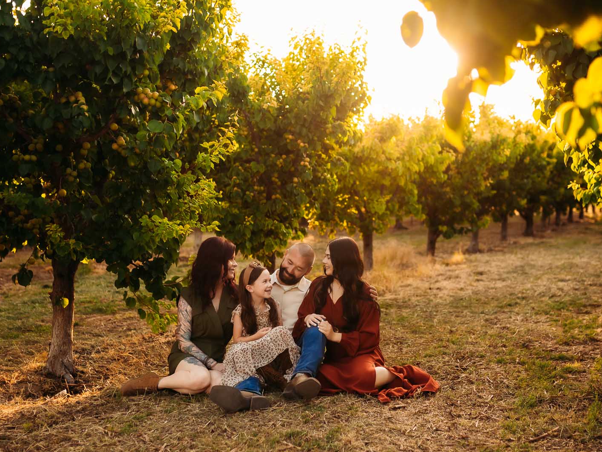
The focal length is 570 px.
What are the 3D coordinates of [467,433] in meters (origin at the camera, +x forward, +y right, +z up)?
(4.35, 1.30, -1.63)

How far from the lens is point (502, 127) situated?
24216 millimetres

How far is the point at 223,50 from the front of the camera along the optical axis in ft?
22.1

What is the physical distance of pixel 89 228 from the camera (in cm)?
551

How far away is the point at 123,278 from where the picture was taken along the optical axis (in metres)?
5.50

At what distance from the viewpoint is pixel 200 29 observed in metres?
5.72

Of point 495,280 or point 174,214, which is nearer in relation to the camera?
point 174,214

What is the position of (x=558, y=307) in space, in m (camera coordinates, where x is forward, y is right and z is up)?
(9.77, 4.50, -1.42)

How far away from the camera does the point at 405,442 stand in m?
4.16

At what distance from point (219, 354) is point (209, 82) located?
9.89 feet

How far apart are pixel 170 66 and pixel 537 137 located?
79.1 feet

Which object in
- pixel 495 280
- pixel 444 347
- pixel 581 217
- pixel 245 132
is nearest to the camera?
pixel 444 347

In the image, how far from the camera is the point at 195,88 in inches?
222

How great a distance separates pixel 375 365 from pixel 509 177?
20196 millimetres

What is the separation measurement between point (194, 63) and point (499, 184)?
1957 cm

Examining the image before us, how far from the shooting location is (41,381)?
619 centimetres

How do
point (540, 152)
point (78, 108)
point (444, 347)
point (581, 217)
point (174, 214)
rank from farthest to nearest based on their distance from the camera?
point (581, 217), point (540, 152), point (444, 347), point (174, 214), point (78, 108)

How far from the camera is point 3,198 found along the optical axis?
17.5 feet

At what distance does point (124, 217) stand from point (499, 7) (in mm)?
4518

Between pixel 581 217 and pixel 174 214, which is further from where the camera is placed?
pixel 581 217

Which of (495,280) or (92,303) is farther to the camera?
(495,280)

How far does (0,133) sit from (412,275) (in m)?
11.6

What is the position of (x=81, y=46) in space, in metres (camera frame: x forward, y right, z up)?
(5.07, -1.93, 1.57)
